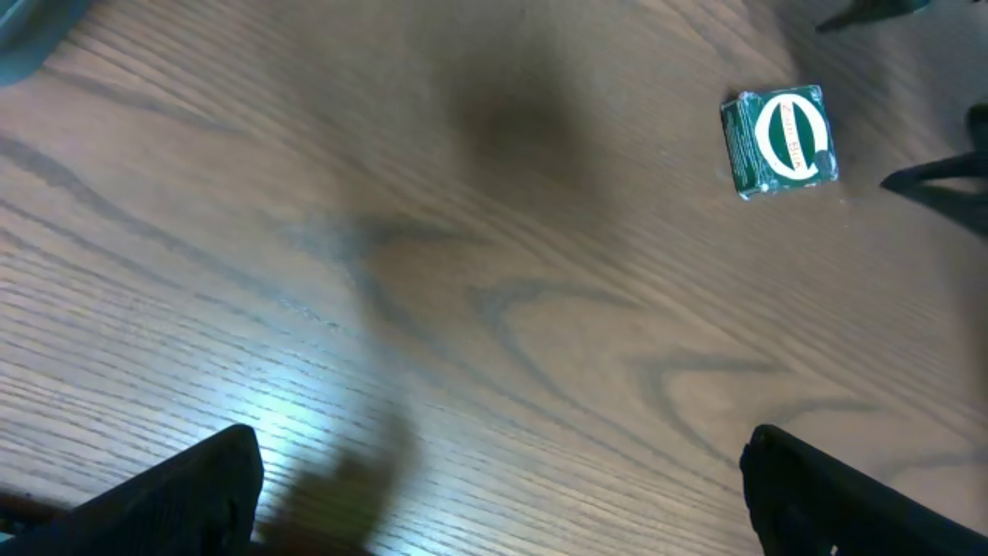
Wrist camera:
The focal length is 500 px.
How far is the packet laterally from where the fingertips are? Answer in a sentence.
The side-to-side move that centers the gripper on the packet is 0.180 m to the right.
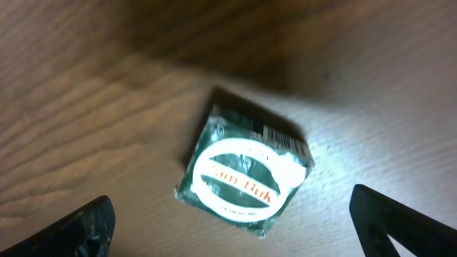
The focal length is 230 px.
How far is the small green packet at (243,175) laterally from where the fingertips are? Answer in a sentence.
The side-to-side move that centers the gripper on the small green packet at (243,175) is 0.009 m to the right.
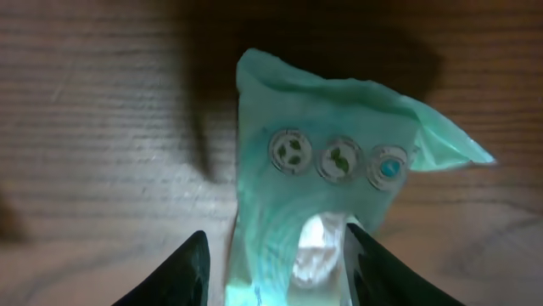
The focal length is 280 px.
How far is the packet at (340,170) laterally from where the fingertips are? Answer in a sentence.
The side-to-side move that centers the gripper on the packet at (340,170) is 0.022 m to the right.
